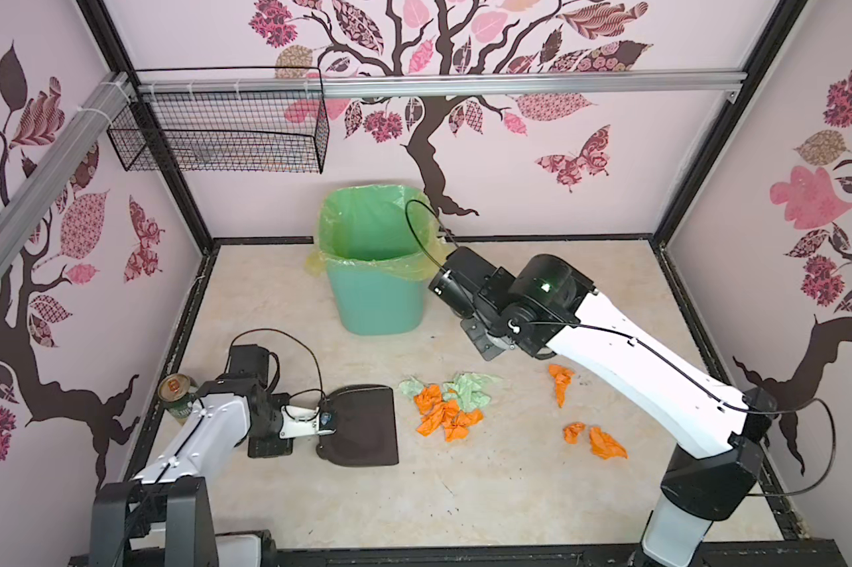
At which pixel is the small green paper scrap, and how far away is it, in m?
(414, 385), 0.956 m
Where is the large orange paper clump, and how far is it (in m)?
(441, 414), 0.921 m
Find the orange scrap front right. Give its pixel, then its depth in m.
(602, 443), 0.879 m
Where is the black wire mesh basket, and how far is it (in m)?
(279, 129), 0.809 m
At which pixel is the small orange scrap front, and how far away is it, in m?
(571, 433), 0.897 m
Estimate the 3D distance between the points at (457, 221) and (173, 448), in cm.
88.7
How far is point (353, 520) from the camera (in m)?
0.821
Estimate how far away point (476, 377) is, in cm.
97.8
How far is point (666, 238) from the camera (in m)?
1.257
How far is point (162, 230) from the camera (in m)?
1.078
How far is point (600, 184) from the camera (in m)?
1.171
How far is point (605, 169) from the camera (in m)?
1.151
